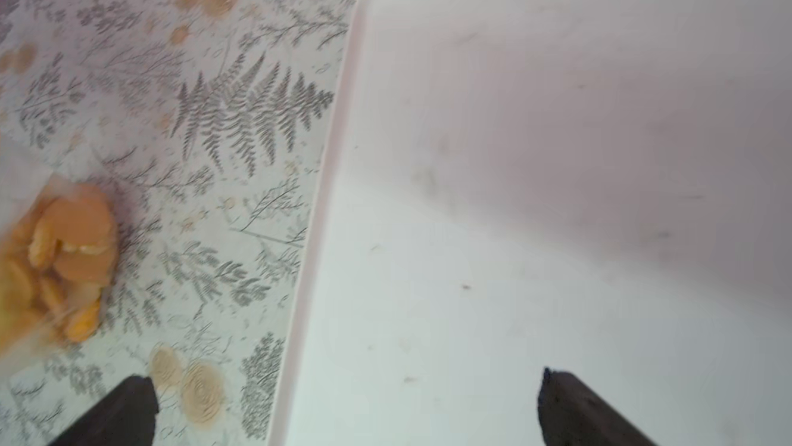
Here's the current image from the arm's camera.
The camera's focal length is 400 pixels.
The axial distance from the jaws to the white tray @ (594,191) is 137 millimeters.
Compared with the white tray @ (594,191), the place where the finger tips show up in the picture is lower.
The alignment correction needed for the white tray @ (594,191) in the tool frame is 139 millimeters to the right and 22 millimeters down.
